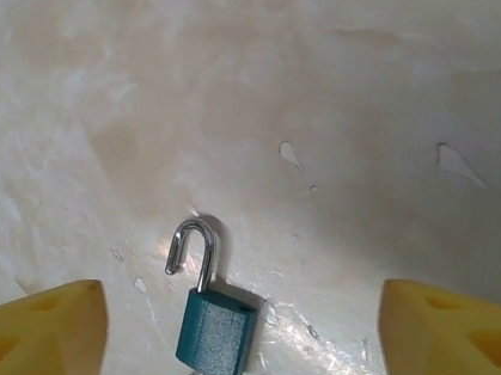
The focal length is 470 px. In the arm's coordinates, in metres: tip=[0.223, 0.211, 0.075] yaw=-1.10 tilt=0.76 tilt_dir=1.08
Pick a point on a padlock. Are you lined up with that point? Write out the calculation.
Padlock: pixel (214, 334)
Spot straight below the gripper: (339, 263)
Error right in the picture ~ -0.041 m
Error up in the picture ~ -0.025 m
Picture right, in the arm's axes = (cos(yaw), sin(yaw)) = (cos(-1.10), sin(-1.10)) = (0.454, -0.891)
Picture up, in the arm's axes = (-sin(yaw), cos(yaw)) = (0.891, 0.454)
Move = error right * picture right + error up * picture up = -0.041 * (0.454, -0.891) + (-0.025) * (0.891, 0.454) = (-0.041, 0.025) m
Target = tip + move = (0.223, 0.211) + (-0.041, 0.025) = (0.182, 0.236) m
Length of the move = sqrt((-0.041)**2 + 0.025**2) = 0.048 m
Lined up (within 0.02 m)? 0.048 >= 0.02, so no
